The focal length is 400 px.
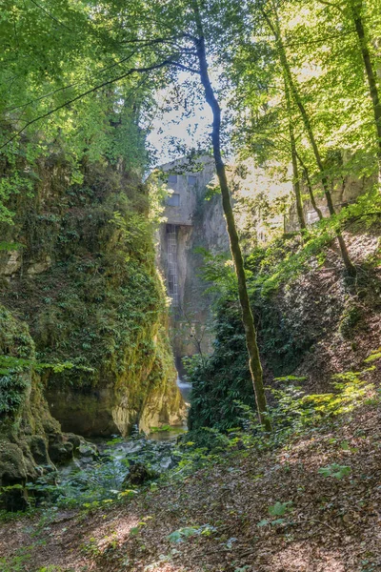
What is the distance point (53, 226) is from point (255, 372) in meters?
12.7

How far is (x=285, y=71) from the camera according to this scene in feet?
31.2

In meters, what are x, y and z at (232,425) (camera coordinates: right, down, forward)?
(1.17, 3.85, 10.95)

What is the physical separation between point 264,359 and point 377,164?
6.95 m

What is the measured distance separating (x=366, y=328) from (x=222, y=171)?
193 inches

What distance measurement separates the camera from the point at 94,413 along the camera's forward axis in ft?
47.7

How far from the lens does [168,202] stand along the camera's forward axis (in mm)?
40781

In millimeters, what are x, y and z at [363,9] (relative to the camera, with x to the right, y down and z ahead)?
(2909, -4657, 6684)

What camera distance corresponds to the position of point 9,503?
7387mm

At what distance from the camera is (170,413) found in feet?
72.5

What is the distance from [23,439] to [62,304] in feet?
23.7

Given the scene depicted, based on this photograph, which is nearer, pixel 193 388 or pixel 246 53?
pixel 246 53

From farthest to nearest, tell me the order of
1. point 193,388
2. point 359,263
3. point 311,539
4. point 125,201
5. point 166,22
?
point 125,201 > point 193,388 > point 359,263 > point 166,22 > point 311,539

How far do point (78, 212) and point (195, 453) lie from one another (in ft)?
43.6

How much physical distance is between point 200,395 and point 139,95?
928 cm

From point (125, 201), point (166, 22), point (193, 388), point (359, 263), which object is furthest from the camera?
point (125, 201)

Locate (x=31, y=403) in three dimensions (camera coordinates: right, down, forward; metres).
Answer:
(-4.29, 3.18, 10.73)

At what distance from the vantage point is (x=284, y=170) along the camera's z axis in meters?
14.1

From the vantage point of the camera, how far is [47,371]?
548 inches

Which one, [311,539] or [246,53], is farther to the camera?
[246,53]

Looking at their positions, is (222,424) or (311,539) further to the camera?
(222,424)

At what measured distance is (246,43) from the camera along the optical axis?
6.94 m

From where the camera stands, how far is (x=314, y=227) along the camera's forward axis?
8.62m
